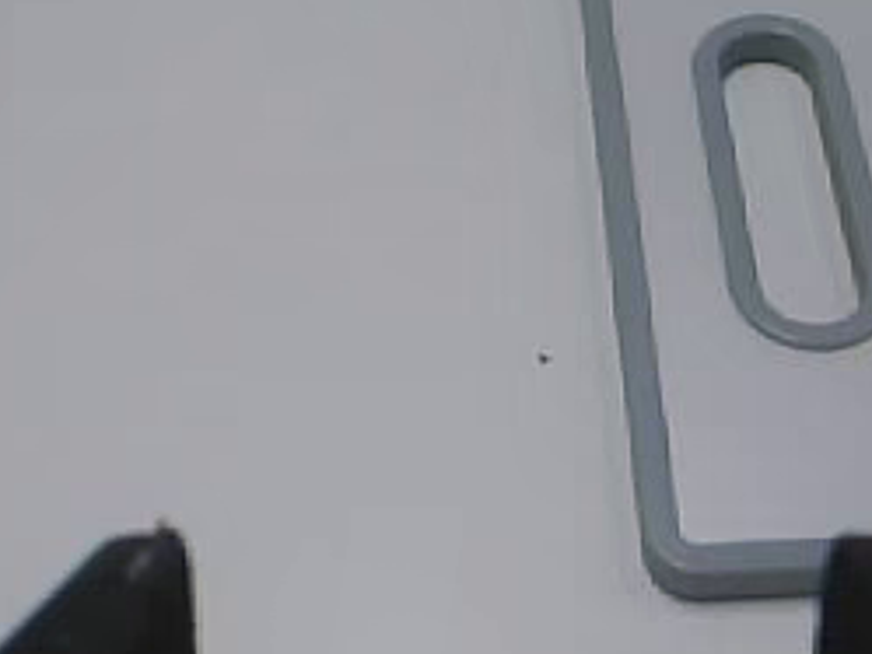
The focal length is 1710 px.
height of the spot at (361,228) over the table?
0 millimetres
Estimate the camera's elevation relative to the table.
340 millimetres
